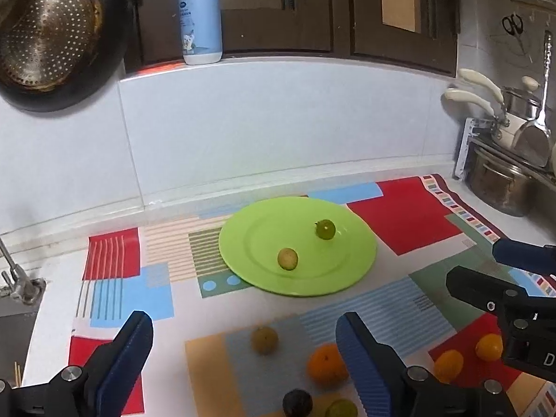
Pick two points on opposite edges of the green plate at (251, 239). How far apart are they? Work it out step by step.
Real size ≈ 21.5 cm
Edge pixels: (219, 246), (376, 246)
Size in the image = 376 - 219 = 157 px
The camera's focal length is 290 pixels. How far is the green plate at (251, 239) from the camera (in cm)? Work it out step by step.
Distance = focal length * real size / size in the image = 290 * 21.5 / 157 = 39.7 cm
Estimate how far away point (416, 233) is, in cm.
41.3
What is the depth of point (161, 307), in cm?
32.9
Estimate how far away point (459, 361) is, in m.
0.206
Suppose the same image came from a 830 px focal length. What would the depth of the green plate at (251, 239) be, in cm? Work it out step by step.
Distance = focal length * real size / size in the image = 830 * 21.5 / 157 = 113.7 cm
